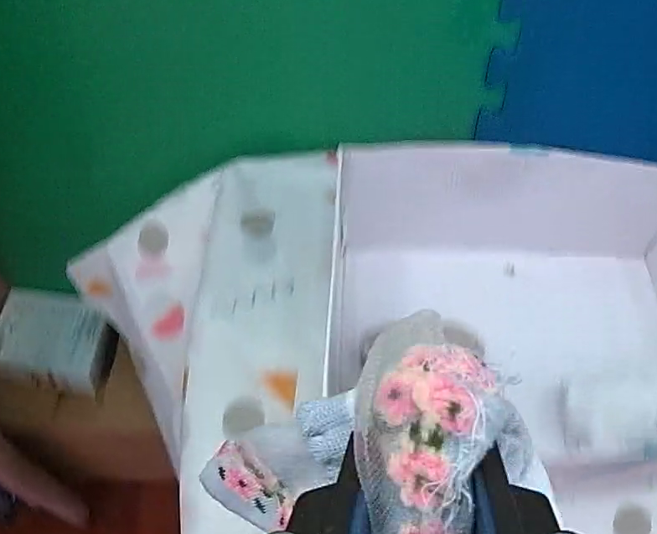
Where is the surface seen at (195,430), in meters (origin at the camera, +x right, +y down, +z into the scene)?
(-0.098, 0.113, 0.347)

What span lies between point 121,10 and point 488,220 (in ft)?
1.256

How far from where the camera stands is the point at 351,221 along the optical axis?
413mm

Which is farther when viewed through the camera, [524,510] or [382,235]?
[382,235]

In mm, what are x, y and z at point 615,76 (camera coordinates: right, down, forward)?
(282, -201, 441)

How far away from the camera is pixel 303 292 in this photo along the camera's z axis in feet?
1.365

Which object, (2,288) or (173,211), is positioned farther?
(2,288)

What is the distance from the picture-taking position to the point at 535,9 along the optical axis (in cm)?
40.2

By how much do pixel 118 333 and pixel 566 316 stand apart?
1.881 feet

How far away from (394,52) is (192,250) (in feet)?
0.867

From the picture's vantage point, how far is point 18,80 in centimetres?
44.2

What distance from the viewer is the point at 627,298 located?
1.307ft

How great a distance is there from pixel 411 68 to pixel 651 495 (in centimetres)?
42.2

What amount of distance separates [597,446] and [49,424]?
0.631 metres

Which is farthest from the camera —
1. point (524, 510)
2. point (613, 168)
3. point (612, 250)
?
point (612, 250)

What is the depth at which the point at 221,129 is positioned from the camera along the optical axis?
0.515 metres

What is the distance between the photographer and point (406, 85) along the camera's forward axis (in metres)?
0.479

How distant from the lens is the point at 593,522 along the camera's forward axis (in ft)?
0.926

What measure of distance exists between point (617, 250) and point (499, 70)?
0.206 m

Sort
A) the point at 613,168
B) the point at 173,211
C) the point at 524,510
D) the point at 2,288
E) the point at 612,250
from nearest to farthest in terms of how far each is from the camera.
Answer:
1. the point at 524,510
2. the point at 613,168
3. the point at 612,250
4. the point at 173,211
5. the point at 2,288

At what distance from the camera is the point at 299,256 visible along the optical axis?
43.9 cm

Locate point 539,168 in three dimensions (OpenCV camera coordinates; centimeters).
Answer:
(15.5, -7.6, 35.8)

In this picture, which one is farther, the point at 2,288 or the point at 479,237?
the point at 2,288
